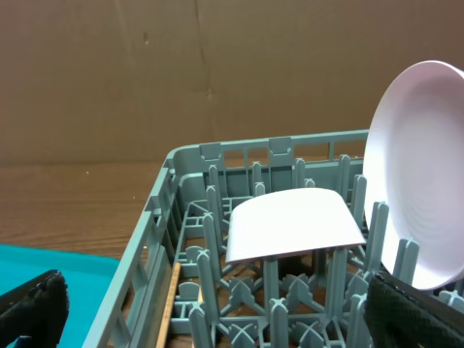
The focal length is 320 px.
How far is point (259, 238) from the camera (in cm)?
23.6
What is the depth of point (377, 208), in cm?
28.1
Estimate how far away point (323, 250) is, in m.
0.219
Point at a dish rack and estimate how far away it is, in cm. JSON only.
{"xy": [189, 236], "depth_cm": 41.4}
